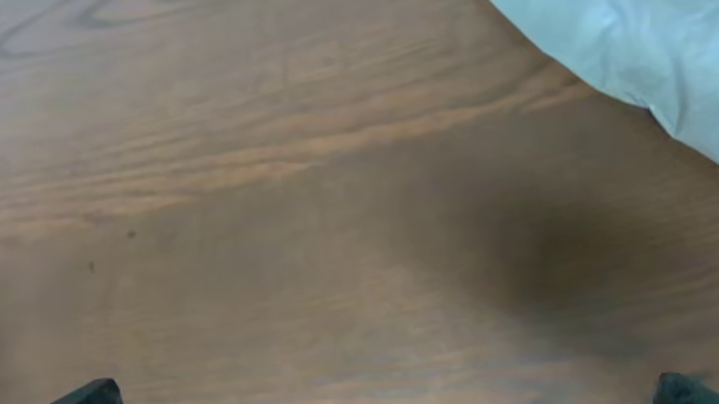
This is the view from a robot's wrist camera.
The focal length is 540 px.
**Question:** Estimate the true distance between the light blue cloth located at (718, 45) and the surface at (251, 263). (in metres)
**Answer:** 0.312

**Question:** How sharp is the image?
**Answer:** It is rather soft and blurry.

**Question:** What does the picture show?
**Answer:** A brown wood-grain surface with part of a pale blue, fabric-like item at the top right and dark gripper tips at the bottom corners.

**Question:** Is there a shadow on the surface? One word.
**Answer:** Yes

